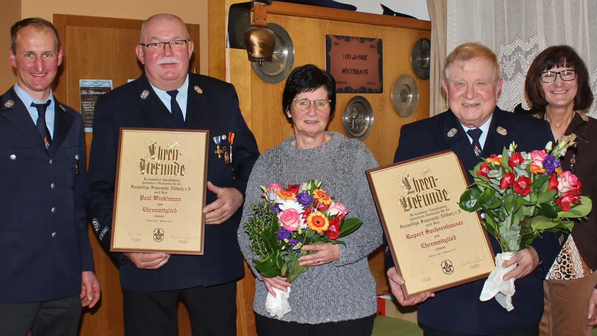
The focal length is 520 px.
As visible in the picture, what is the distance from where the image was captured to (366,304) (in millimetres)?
2096

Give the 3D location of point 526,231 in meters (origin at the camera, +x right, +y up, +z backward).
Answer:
(0.78, -0.22, -1.78)

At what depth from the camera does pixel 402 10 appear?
4973 millimetres

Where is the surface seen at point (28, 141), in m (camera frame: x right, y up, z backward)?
(-1.22, 0.12, -2.37)

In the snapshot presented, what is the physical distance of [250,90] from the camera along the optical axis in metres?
3.31

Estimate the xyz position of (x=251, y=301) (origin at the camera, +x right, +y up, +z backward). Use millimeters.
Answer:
(-298, -839, -3293)

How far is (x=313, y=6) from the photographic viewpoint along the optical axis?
3.58 metres

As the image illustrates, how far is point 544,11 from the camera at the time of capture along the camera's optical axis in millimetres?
3521

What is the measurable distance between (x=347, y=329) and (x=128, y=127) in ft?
4.03

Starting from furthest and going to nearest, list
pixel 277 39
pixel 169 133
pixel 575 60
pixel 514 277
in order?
pixel 277 39, pixel 575 60, pixel 169 133, pixel 514 277

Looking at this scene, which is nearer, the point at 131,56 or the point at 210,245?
the point at 210,245

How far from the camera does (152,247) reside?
213 cm

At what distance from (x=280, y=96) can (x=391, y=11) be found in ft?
4.37

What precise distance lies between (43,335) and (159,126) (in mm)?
1088

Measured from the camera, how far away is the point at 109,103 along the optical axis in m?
2.36

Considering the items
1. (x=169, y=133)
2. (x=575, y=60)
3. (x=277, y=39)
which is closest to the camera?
(x=169, y=133)

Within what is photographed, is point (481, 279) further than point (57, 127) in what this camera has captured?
No

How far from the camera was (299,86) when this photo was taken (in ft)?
7.30

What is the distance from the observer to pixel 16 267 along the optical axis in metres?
2.31

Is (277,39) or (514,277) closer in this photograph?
(514,277)

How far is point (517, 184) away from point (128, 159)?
1.50 m

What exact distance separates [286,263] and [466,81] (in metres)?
0.95

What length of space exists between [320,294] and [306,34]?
2.07 m
